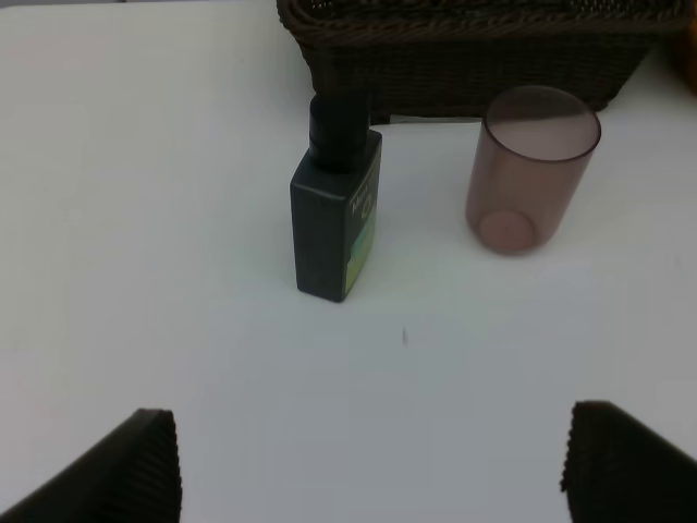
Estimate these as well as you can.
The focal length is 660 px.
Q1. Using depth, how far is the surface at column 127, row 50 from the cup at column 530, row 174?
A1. roughly 38.7 centimeters

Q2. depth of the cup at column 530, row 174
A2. roughly 38.0 centimeters

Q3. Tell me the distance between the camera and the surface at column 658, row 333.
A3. roughly 41.6 centimeters

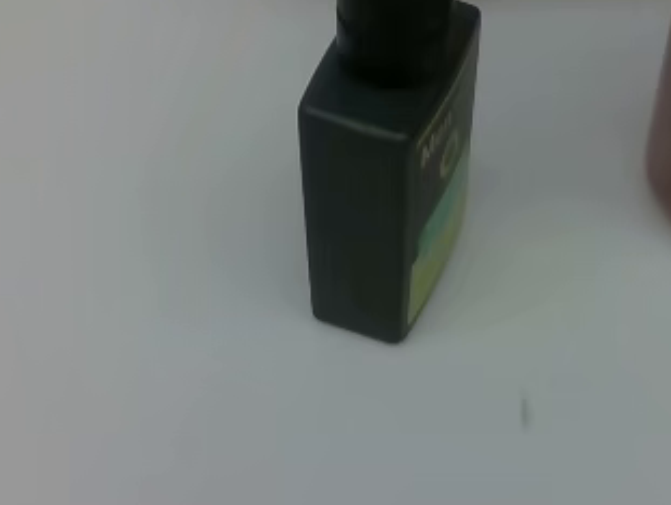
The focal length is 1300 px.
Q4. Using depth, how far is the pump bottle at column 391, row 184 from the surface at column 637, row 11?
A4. roughly 21.4 centimeters

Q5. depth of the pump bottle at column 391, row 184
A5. roughly 35.4 centimeters

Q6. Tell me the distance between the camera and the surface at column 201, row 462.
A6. roughly 39.8 centimeters

